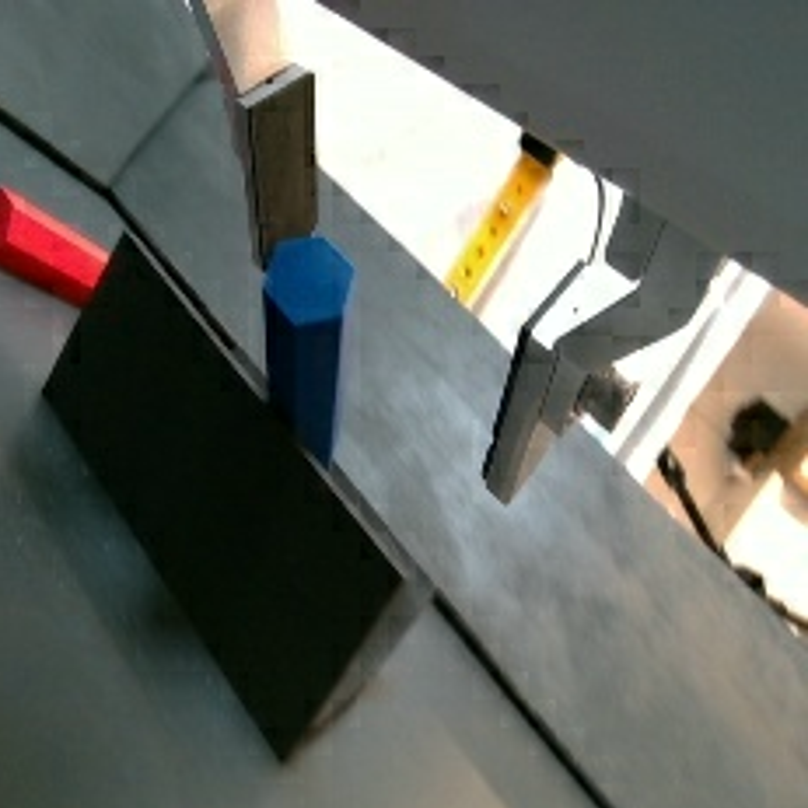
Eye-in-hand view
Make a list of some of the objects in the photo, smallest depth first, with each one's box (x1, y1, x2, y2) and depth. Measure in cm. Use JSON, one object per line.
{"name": "blue hexagonal prism", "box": [262, 234, 353, 465], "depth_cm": 12.9}
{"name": "black rectangular block", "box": [45, 234, 430, 759], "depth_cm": 14.3}
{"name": "yellow perforated bar", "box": [444, 150, 553, 308], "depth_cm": 53.8}

